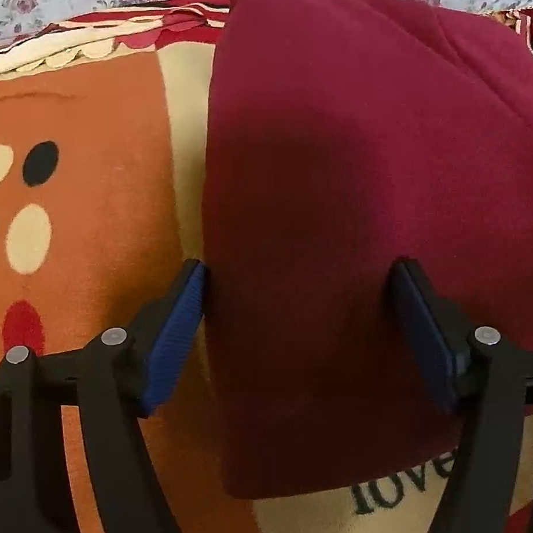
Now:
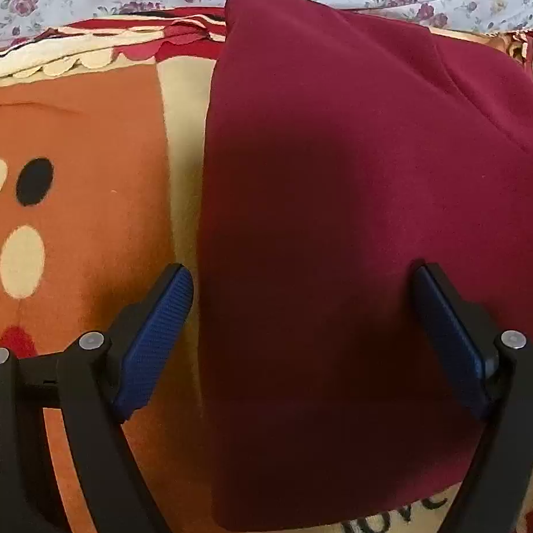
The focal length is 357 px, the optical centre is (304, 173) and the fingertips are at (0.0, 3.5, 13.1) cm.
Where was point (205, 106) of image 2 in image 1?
[206, 89]
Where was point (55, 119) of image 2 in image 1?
[59, 105]
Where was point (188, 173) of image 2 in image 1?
[192, 153]
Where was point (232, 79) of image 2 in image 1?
[234, 57]
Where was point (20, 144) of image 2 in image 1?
[25, 130]
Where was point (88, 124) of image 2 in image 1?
[91, 109]
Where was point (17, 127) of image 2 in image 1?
[22, 116]
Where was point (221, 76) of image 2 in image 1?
[223, 55]
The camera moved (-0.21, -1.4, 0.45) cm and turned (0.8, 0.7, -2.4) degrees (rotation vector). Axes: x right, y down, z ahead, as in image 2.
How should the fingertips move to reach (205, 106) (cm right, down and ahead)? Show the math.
Match in image 1: (206, 89)
Lens distortion: too large to triangulate
Estimated depth ≈ 21.3 cm
Right of the camera ≈ -6.2 cm
Down from the camera ≈ -4.2 cm
Offset = (right, down, depth) - fingertips = (-6.2, -4.2, 21.3) - (0.0, 3.5, 13.1) = (-6.2, -7.7, 8.2) cm
Is that point where the fingertips would close? no
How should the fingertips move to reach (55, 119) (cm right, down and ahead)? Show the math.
Match in image 1: (59, 105)
Lens distortion: too large to triangulate
Estimated depth ≈ 19.0 cm
Right of the camera ≈ -16.3 cm
Down from the camera ≈ -3.6 cm
Offset = (right, down, depth) - fingertips = (-16.3, -3.6, 19.0) - (0.0, 3.5, 13.1) = (-16.3, -7.1, 5.9) cm
Is that point where the fingertips would close? no
